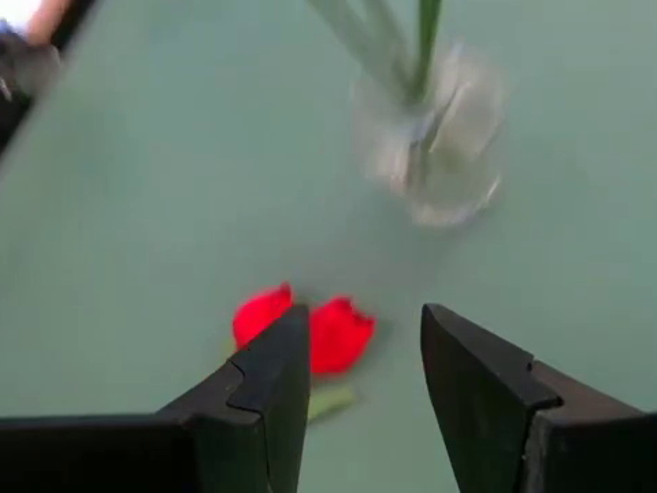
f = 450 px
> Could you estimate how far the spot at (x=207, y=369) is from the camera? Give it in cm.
The camera is separated from the spot at (x=207, y=369) by 30.0cm.
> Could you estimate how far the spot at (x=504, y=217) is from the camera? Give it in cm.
The camera is separated from the spot at (x=504, y=217) by 24.6cm.
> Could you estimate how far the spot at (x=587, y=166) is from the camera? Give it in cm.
The camera is separated from the spot at (x=587, y=166) by 23.5cm.
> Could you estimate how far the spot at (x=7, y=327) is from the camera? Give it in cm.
The camera is separated from the spot at (x=7, y=327) by 40.3cm.
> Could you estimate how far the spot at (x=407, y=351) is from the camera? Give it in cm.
The camera is separated from the spot at (x=407, y=351) by 24.7cm.
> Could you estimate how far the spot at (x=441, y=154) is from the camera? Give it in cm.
The camera is separated from the spot at (x=441, y=154) by 19.2cm.
